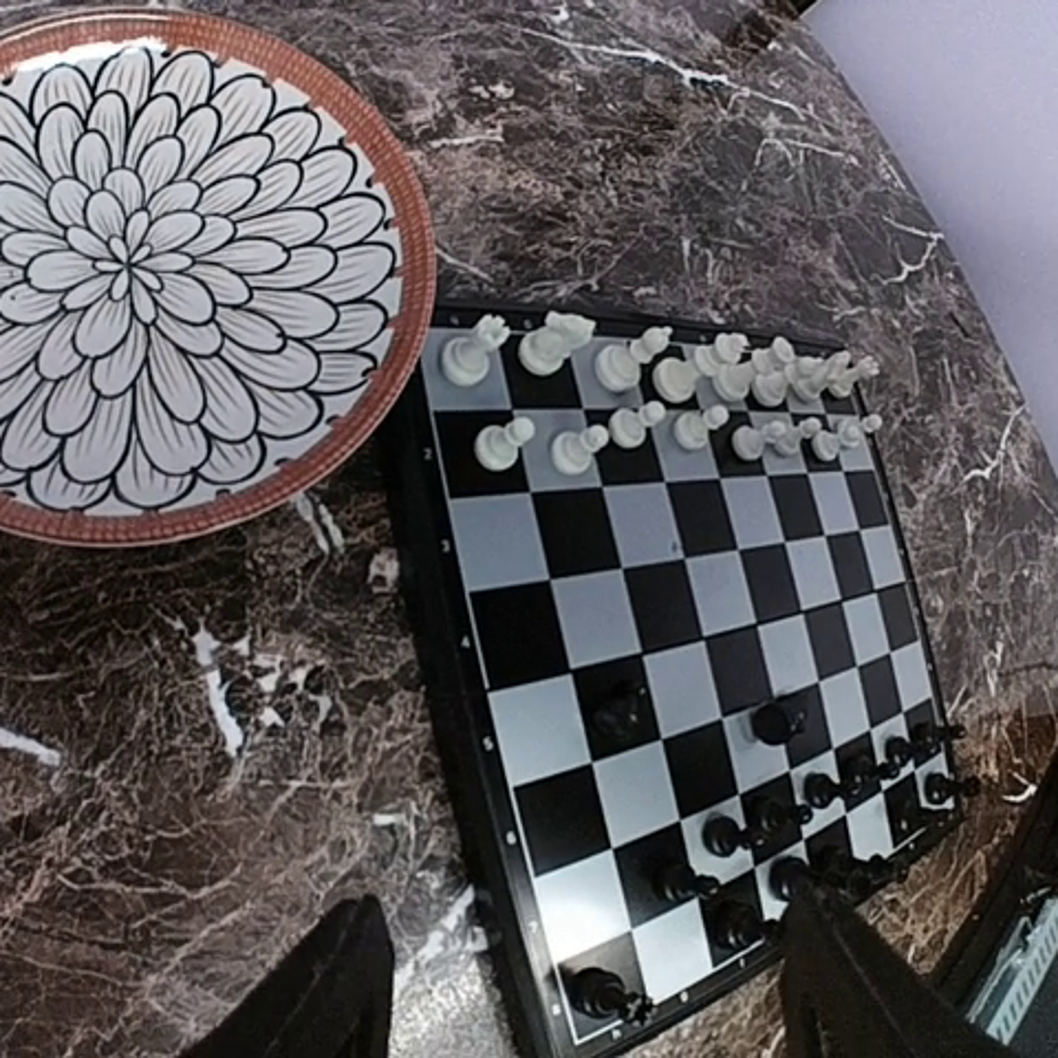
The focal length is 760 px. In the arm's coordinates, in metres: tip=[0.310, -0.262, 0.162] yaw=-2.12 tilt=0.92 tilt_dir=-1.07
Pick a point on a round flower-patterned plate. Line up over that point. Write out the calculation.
Round flower-patterned plate: at (159, 270)
Where the gripper would land: (317, 848)
Error right in the picture: about -0.079 m
Error up in the picture: about 0.177 m
Picture right, in the arm's axes = (cos(yaw), sin(yaw)) = (cos(-2.12), sin(-2.12)) = (-0.522, -0.853)
Picture up, in the arm's axes = (-sin(yaw), cos(yaw)) = (0.853, -0.522)
Move = error right * picture right + error up * picture up = -0.079 * (-0.522, -0.853) + 0.177 * (0.853, -0.522) = (0.192, -0.025) m
New position = tip + move = (0.310, -0.262) + (0.192, -0.025) = (0.502, -0.287) m
Length of the move = sqrt(0.192^2 + (-0.025)^2) = 0.194 m
Lined up before the move (within 0.02 m)? 0.194 >= 0.02, so no
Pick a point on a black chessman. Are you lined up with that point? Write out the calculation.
Black chessman: at (600, 997)
Where the gripper would land: (317, 848)
Error right in the picture: about 0.088 m
Error up in the picture: about -0.053 m
Picture right, in the arm's axes = (cos(yaw), sin(yaw)) = (cos(-2.12), sin(-2.12)) = (-0.522, -0.853)
Picture up, in the arm's axes = (-sin(yaw), cos(yaw)) = (0.853, -0.522)
Move = error right * picture right + error up * picture up = 0.088 * (-0.522, -0.853) + (-0.053) * (0.853, -0.522) = (-0.091, -0.047) m
New position = tip + move = (0.310, -0.262) + (-0.091, -0.047) = (0.219, -0.309) m
Length of the move = sqrt((-0.091)^2 + (-0.047)^2) = 0.102 m
Lined up (within 0.02 m)? 0.102 >= 0.02, so no
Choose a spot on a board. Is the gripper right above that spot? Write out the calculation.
Board: at (713, 583)
Where the gripper would land: (317, 848)
Error right in the picture: about 0.147 m
Error up in the picture: about 0.102 m
Picture right, in the arm's axes = (cos(yaw), sin(yaw)) = (cos(-2.12), sin(-2.12)) = (-0.522, -0.853)
Picture up, in the arm's axes = (-sin(yaw), cos(yaw)) = (0.853, -0.522)
Move = error right * picture right + error up * picture up = 0.147 * (-0.522, -0.853) + 0.102 * (0.853, -0.522) = (0.010, -0.179) m
New position = tip + move = (0.310, -0.262) + (0.010, -0.179) = (0.320, -0.441) m
Length of the move = sqrt(0.010^2 + (-0.179)^2) = 0.179 m
Lined up (within 0.02 m)? 0.179 >= 0.02, so no
